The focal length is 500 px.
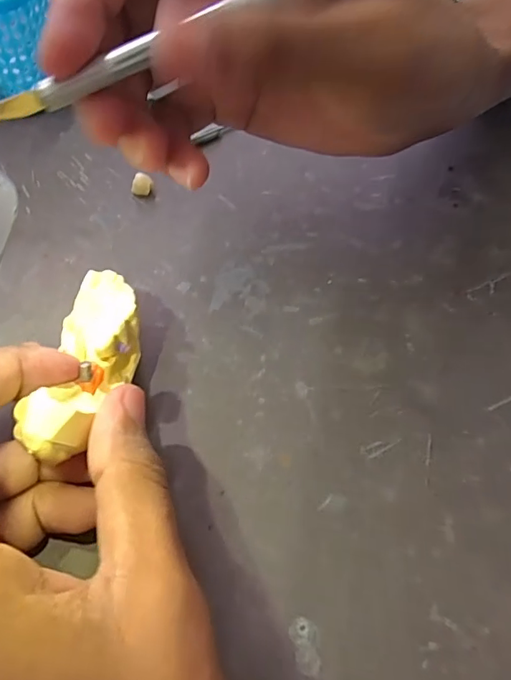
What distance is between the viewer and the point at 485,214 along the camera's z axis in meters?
0.238

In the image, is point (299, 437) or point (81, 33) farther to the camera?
point (299, 437)

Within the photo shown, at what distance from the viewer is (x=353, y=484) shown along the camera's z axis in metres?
0.175

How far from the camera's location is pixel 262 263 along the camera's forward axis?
21.0 cm

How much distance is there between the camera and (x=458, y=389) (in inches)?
7.68

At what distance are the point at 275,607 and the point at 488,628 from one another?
5.6 cm

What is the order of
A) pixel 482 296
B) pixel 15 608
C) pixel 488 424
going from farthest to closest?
1. pixel 482 296
2. pixel 488 424
3. pixel 15 608

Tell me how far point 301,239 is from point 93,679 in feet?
0.550

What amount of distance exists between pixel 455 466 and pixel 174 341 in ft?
0.326

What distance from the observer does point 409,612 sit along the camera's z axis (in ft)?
0.529

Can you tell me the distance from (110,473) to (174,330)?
73mm

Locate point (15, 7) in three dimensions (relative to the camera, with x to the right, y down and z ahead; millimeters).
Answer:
(-109, -152, 188)

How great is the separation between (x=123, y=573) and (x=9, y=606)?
2.7 cm

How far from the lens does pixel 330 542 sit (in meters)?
0.166

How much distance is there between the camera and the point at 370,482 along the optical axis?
176mm

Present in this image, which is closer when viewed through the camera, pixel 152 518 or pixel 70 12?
pixel 70 12

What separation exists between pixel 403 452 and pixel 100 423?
0.327 feet

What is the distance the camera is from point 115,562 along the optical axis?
0.116m

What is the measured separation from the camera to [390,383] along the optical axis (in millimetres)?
193

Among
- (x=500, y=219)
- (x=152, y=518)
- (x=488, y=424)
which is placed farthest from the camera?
(x=500, y=219)

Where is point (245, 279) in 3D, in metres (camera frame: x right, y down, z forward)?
(-0.005, -0.026, 0.205)

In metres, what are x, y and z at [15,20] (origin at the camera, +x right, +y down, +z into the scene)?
(-0.111, -0.148, 0.192)

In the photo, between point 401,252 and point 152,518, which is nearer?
point 152,518
